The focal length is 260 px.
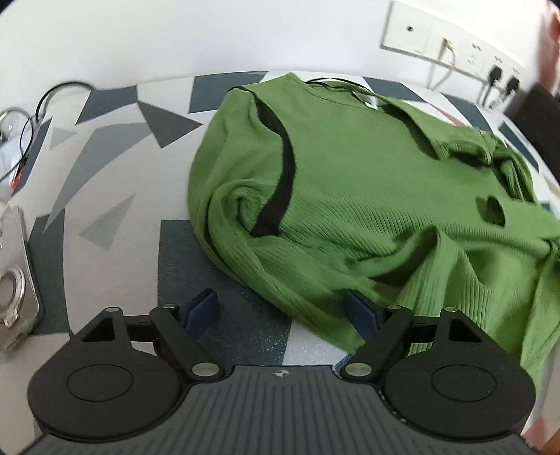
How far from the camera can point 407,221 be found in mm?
183

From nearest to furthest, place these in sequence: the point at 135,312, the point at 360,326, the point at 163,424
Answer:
1. the point at 163,424
2. the point at 360,326
3. the point at 135,312

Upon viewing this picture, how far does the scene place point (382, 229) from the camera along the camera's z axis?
0.591 feet

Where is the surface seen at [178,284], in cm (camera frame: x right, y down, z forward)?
(-6.9, 3.6, 16.4)

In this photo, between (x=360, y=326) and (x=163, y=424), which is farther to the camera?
(x=360, y=326)

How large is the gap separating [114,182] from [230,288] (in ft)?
0.51

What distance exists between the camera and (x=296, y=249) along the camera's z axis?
16.0 cm

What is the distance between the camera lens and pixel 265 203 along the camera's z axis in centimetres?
17.9

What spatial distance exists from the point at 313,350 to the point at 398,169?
0.599 ft

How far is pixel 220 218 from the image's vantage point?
0.537 feet

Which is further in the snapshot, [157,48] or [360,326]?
[157,48]

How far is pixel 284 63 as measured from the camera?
0.34m

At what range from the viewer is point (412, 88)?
0.37 metres

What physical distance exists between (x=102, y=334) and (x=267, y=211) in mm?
127

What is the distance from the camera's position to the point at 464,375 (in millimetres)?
47

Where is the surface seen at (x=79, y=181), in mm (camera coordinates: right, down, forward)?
(-212, -52, 211)

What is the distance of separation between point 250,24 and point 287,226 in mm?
312

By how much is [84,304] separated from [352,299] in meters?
0.18

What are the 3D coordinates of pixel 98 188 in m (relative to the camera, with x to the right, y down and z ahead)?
(-0.176, -0.041, 0.205)

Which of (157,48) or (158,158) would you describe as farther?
(157,48)

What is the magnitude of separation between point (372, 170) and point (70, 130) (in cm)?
39.9

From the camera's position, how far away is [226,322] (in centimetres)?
15.4

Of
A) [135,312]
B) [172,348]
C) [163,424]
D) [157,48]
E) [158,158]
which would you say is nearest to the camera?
[163,424]
